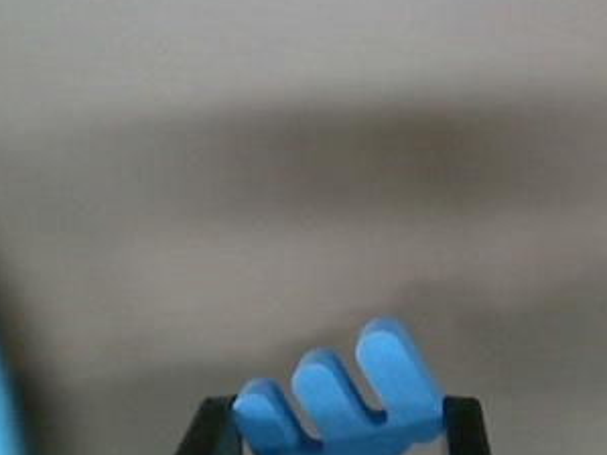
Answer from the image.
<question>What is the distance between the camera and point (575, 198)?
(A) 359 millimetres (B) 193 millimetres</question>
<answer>B</answer>
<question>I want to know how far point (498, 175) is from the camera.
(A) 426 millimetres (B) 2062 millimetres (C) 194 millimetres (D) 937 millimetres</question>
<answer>C</answer>
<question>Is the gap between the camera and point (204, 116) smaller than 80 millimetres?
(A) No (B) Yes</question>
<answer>A</answer>
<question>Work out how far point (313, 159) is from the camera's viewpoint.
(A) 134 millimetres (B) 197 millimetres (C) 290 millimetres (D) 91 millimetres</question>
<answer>B</answer>
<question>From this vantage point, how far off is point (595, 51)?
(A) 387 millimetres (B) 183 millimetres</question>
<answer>B</answer>
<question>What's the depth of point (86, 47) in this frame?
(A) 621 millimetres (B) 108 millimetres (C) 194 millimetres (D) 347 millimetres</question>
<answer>C</answer>
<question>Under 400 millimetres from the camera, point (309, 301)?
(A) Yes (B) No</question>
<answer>A</answer>
